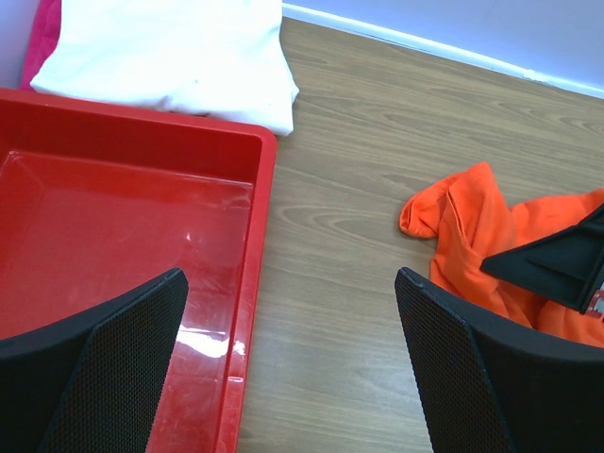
Input: Measured horizontally, which side edge of the photo is a shorter distance from the orange cloth at pixel 462,211: left or right?
Output: right
Input: For a person standing where the camera is and facing the same way, which hand, right or left, is nearer to the orange cloth at pixel 462,211?
Output: right
